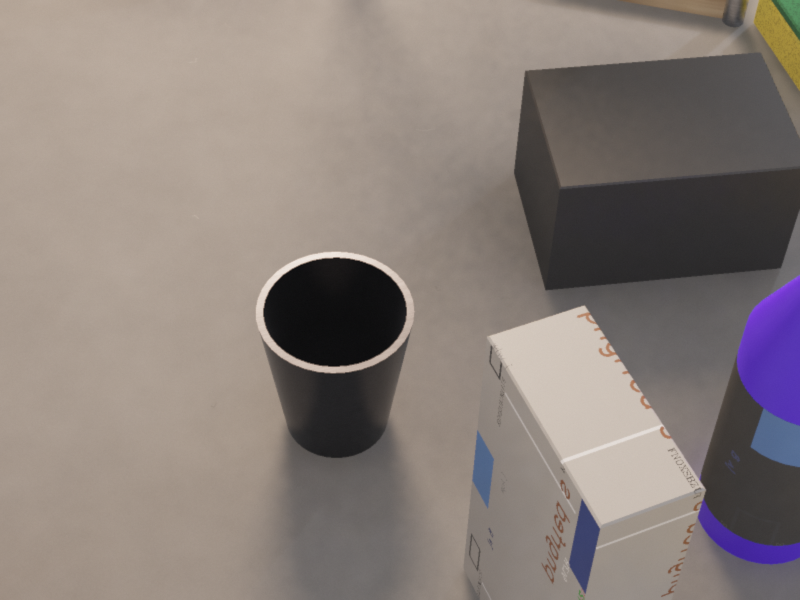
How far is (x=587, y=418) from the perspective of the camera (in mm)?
503

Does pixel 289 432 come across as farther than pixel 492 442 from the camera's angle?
Yes

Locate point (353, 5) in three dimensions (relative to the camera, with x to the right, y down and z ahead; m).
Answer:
(-0.027, -0.174, 0.891)

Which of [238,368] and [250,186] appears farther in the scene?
[250,186]

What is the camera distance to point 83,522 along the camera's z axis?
656 millimetres

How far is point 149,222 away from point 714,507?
319 millimetres

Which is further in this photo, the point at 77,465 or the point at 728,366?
the point at 728,366

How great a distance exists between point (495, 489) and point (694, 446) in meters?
0.16

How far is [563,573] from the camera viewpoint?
522 mm

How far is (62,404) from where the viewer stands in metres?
0.70

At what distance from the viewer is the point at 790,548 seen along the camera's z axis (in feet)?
2.10

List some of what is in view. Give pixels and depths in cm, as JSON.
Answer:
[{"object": "cup", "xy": [335, 331], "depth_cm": 68.7}]

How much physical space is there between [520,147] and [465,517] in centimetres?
21.1

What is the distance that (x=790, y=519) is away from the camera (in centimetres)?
62.2

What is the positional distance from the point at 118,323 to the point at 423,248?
157mm

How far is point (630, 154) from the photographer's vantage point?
0.71 meters

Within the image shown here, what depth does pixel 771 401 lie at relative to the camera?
22.61 inches

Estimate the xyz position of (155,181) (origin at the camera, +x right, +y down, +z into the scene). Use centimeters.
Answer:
(-12.8, -6.2, 79.3)
